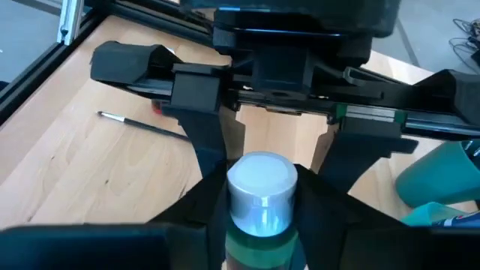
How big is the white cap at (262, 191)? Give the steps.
Physical span ≈ 3.0 cm
Edges: (262, 151), (262, 236)
Span in the image = 236 − 151 = 85 px
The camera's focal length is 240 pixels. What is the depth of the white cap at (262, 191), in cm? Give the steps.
Distance from the camera = focal length × physical span / span in the image = 240 × 3.0 / 85 = 8.5 cm
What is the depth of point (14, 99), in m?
0.291
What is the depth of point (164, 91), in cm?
10.1
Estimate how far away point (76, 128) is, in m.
0.297
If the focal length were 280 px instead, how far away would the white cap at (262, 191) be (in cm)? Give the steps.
Distance from the camera = focal length × physical span / span in the image = 280 × 3.0 / 85 = 9.9 cm
